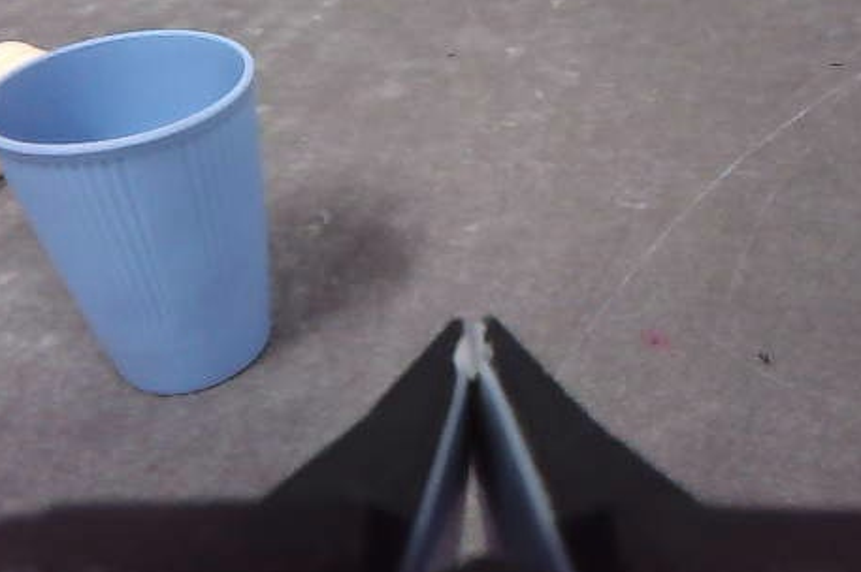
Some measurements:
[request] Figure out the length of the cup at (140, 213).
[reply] 12.4 cm end to end.
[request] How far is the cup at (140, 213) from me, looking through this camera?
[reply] Approximately 24.3 cm.
